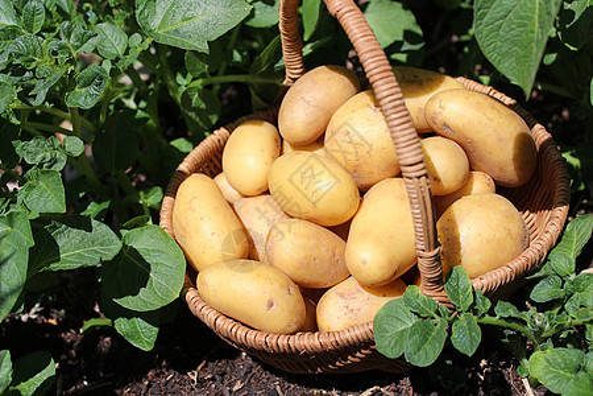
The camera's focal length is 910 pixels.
How wide is the yellow potato at [485, 133], for grasping purposes, in inches? No need to be exact.
It measures about 2 inches.
how far away is the green leaf at [73, 244] from the pile of potatoes at [349, 201]
Use inches. No need to be exact.
approx 8 inches
Does the width of the green leaf at [73, 244] exceed 0.9 inches? Yes or no?
Yes
Decide: the green leaf at [73, 244] or the pile of potatoes at [349, 201], larger in actual size.
I'd go with the pile of potatoes.
Please, the length of the yellow potato at [485, 133], in inches? No need to be exact.
4 inches.
